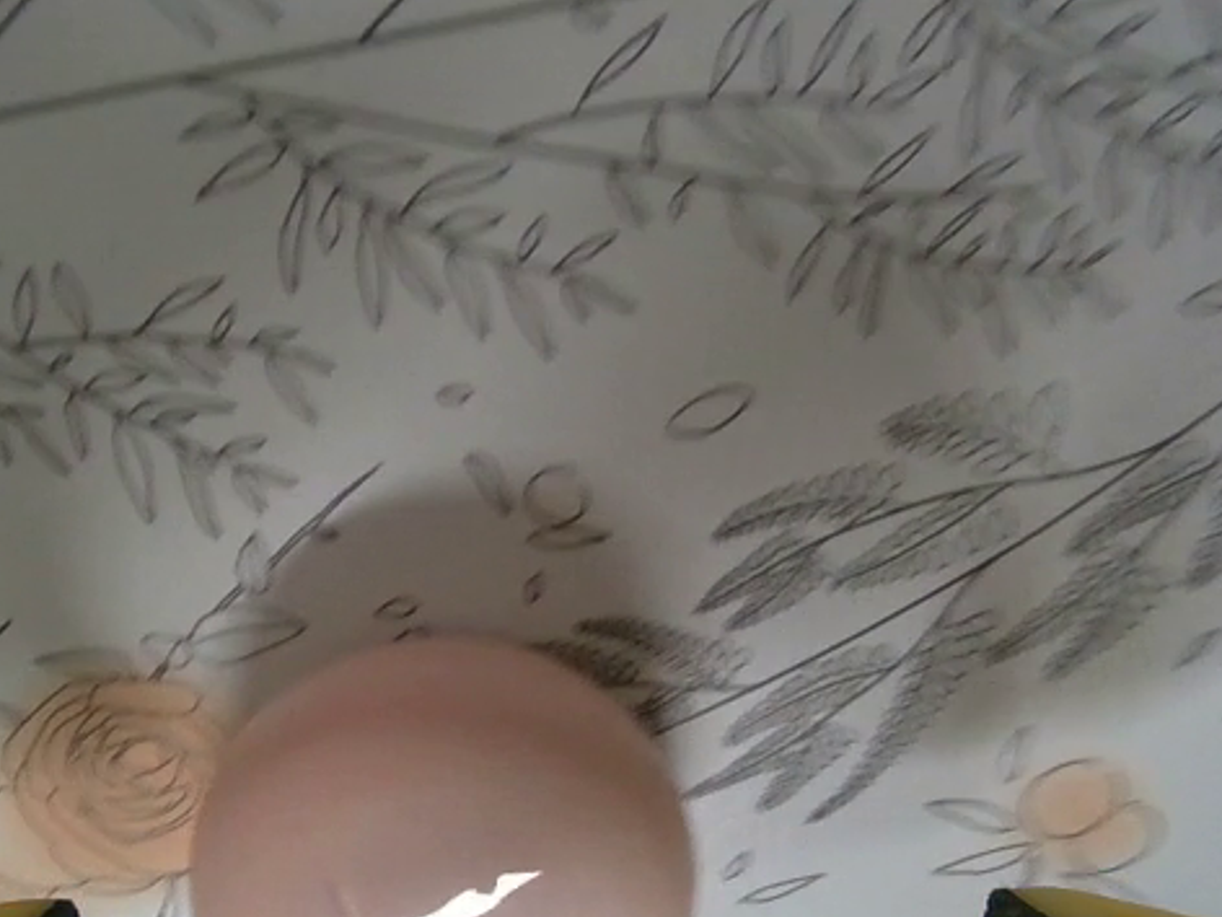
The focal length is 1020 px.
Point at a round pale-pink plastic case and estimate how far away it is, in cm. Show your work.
Pixel: (441, 863)
Edges: (199, 828), (692, 910)
Span in the image = sqrt((692 - 199)**2 + (910 - 828)**2) = 500 px
Actual span ~ 5.0 cm
Distance from the camera = focal length * actual span / span in the image = 1020 * 5.0 / 500 = 10.2 cm
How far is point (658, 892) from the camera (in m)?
0.10
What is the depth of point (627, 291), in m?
0.09
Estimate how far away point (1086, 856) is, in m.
0.11
